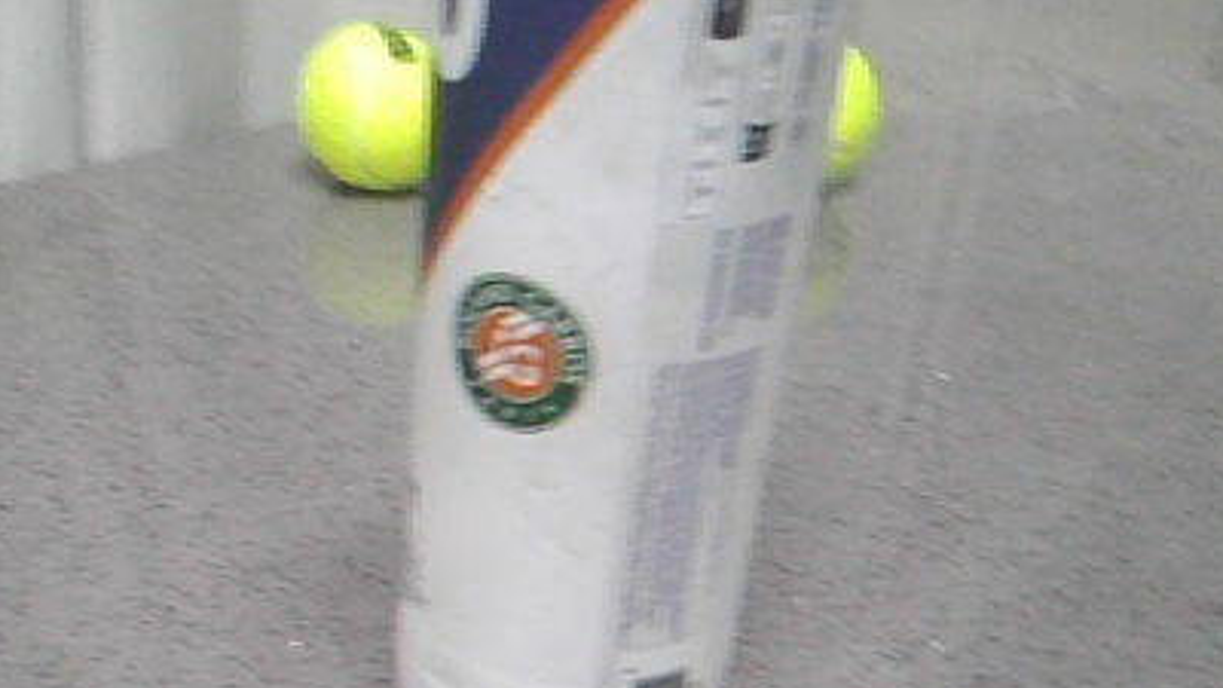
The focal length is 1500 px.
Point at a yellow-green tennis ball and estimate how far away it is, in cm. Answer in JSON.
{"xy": [374, 71], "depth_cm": 60.3}
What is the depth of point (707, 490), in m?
0.284
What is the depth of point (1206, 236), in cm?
61.8
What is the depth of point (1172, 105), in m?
0.762
